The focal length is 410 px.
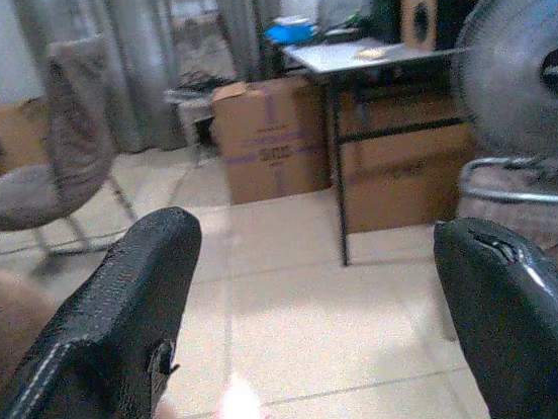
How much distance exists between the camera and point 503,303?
7.2cm

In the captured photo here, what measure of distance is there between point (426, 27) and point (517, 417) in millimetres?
1320

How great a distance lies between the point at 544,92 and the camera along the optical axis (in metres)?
0.840

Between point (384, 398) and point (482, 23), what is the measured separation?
89.8cm

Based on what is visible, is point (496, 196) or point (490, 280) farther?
point (496, 196)

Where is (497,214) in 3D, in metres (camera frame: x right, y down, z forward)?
(0.494, 0.010, 0.927)

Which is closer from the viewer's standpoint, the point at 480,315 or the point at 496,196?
the point at 480,315

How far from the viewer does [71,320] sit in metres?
0.061

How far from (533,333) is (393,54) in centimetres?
131.4

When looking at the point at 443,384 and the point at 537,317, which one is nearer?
the point at 537,317

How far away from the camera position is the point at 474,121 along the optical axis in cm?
100.6

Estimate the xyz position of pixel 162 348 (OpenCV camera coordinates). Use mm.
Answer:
(-21, 25, 76)

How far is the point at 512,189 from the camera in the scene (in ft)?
3.265

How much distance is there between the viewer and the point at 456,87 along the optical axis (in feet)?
3.325

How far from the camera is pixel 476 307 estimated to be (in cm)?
8.1

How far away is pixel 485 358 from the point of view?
0.077m

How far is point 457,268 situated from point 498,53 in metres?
0.970

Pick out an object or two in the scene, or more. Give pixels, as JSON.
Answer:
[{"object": "cardboard box", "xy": [268, 139]}]
